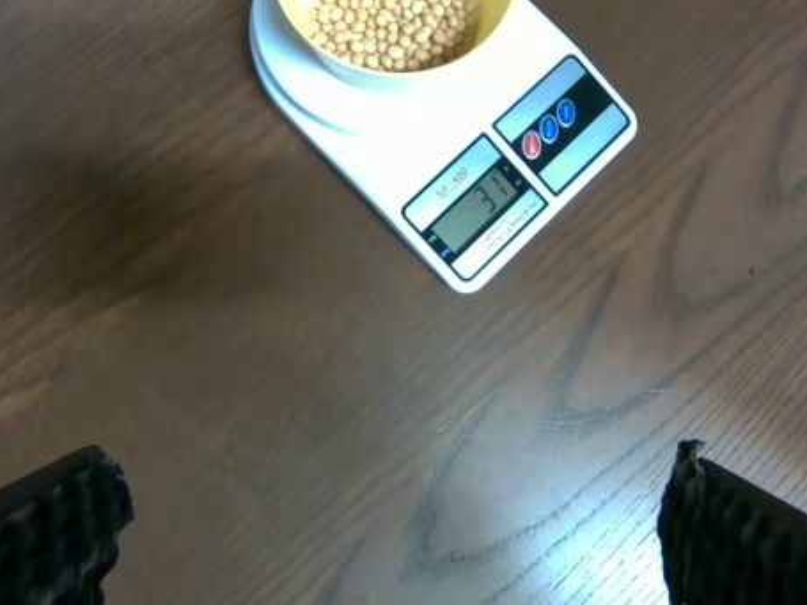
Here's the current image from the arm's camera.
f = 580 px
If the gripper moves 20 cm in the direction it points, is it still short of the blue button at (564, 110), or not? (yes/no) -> yes
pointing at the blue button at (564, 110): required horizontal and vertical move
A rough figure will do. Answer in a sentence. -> Slide 10 cm to the right and 2 cm up.
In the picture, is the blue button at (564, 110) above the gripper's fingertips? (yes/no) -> Yes.
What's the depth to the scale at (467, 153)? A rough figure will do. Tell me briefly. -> Around 33 cm.
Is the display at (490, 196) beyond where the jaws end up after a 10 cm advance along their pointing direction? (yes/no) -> yes
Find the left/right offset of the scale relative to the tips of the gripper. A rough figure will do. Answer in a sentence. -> I'd say 4 cm to the right.
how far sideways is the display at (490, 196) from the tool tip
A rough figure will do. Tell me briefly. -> Probably 5 cm to the right.
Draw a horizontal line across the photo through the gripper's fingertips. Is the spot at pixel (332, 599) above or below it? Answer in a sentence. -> The spot at pixel (332, 599) appears below the gripper's fingertips in the photo.
